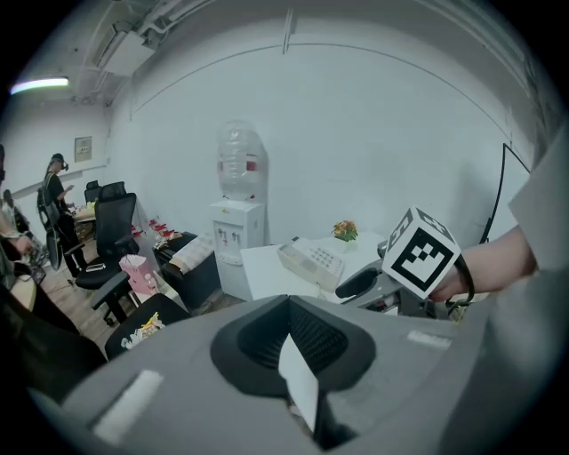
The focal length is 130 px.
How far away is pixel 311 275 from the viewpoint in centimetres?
37.3

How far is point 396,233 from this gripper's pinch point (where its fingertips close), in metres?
0.146

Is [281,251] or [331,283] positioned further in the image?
[281,251]

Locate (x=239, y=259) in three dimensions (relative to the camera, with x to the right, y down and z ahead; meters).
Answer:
(-0.335, 0.225, 0.922)

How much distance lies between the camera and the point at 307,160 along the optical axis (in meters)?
0.837

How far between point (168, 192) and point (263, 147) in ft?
4.116

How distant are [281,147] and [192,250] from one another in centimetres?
97.2

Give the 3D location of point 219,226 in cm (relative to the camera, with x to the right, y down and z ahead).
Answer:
(-44.9, -1.7, 84.5)

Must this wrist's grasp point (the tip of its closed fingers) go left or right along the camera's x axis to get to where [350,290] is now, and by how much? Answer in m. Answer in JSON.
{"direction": "right", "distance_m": 0.116}

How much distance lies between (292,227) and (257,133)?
2.321 ft

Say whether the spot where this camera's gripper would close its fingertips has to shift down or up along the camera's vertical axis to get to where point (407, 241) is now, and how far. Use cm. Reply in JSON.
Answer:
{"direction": "up", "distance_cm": 4.0}

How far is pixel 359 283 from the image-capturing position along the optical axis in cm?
22.5

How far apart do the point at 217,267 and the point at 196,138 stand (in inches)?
46.07

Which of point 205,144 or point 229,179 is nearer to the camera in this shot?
point 229,179

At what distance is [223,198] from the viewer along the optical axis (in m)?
0.870

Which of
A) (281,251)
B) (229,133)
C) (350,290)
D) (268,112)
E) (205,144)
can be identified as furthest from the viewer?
(205,144)

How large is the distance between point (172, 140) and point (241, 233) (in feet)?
4.240

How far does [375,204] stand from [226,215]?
3.296 ft

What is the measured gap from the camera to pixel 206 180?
1058 mm

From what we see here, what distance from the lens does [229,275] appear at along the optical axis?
39.33 inches

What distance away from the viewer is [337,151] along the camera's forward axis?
0.771 metres

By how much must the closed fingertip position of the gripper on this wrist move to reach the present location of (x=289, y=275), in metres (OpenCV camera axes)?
(0.002, 0.098, 0.313)

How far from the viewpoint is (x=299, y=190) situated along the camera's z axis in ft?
3.029

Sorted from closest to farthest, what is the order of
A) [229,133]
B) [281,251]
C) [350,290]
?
[350,290] → [281,251] → [229,133]

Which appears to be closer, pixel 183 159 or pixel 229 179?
pixel 229 179

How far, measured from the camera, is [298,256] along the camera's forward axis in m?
0.425

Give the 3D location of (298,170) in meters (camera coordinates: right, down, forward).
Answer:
(0.082, -0.402, 0.873)
